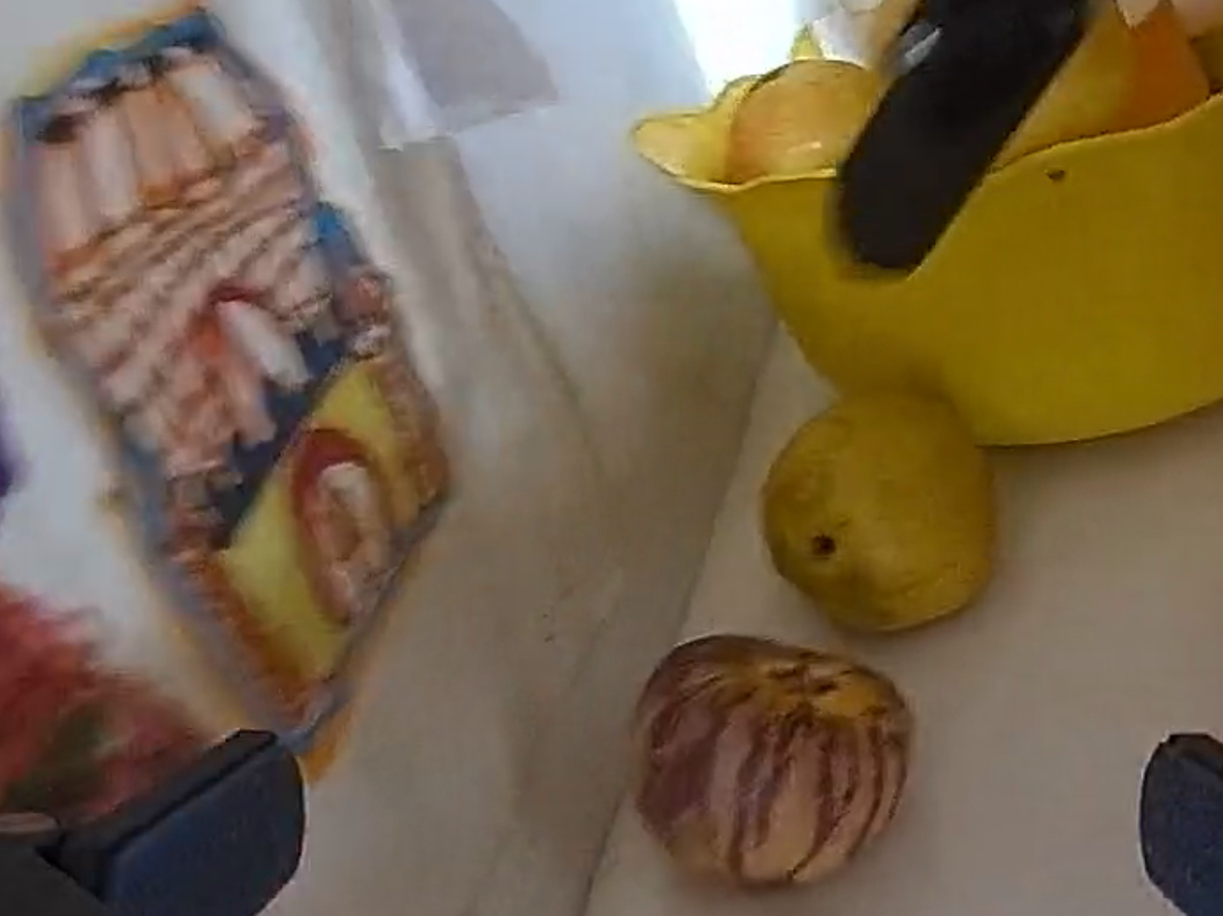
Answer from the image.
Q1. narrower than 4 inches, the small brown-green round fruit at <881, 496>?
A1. yep

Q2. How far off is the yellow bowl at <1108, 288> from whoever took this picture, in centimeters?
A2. The distance between the lens and the yellow bowl at <1108, 288> is 28.8 centimeters.

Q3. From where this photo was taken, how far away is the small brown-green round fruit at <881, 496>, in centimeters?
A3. The distance from the camera to the small brown-green round fruit at <881, 496> is 27.9 centimeters.

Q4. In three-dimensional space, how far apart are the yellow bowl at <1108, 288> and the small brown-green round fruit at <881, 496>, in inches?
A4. Measured in 3D, the distance from the yellow bowl at <1108, 288> to the small brown-green round fruit at <881, 496> is 2.8 inches.

